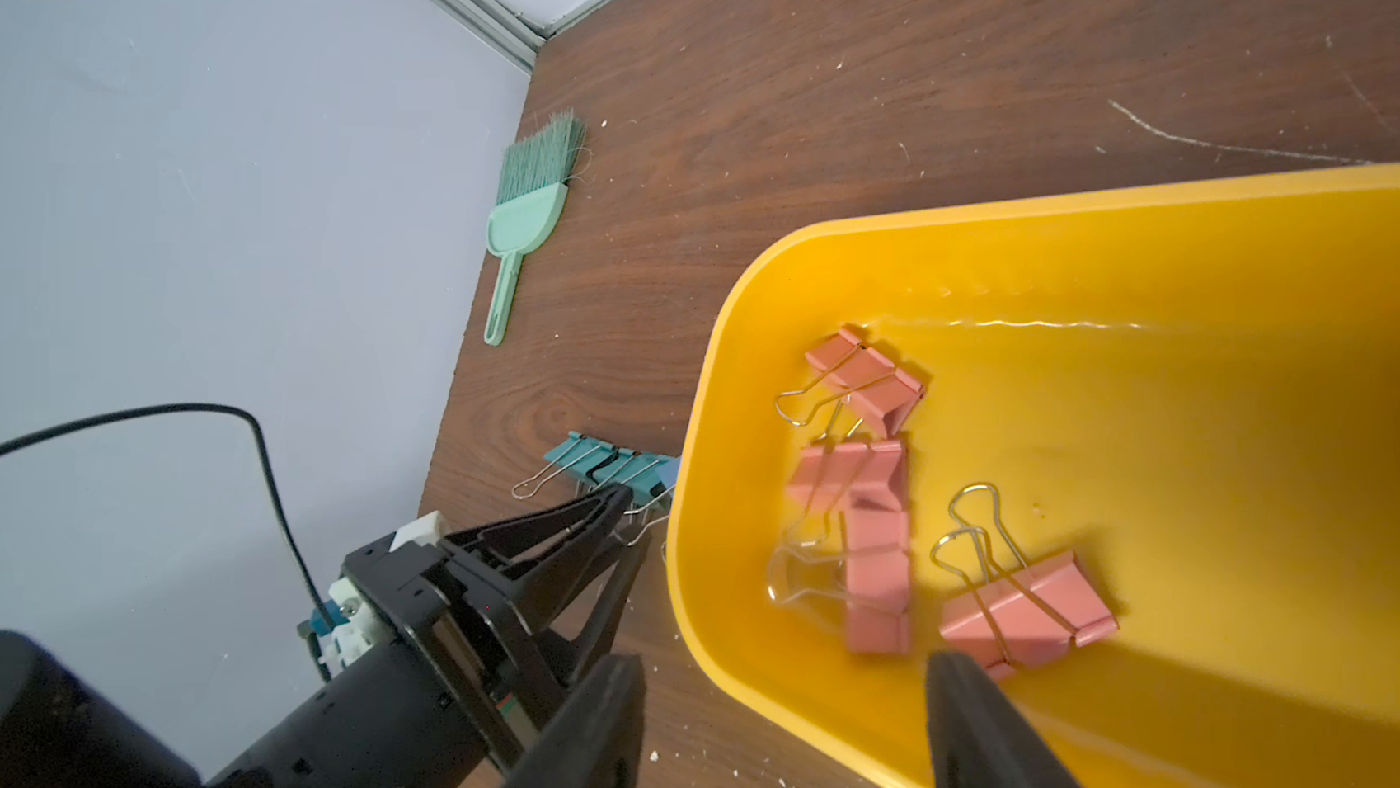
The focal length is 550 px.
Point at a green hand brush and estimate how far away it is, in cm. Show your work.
Location: (540, 158)
Opposite edges: (485, 341), (552, 117)
Apparent size = √((552 − 485)² + (341 − 117)²) = 234 px
Actual size ≈ 21.1 cm
Distance = focal length × actual size ÷ apparent size = 550 × 21.1 ÷ 234 = 49.6 cm
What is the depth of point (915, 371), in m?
0.251
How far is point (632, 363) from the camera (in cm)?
37.7
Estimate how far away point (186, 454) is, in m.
0.430
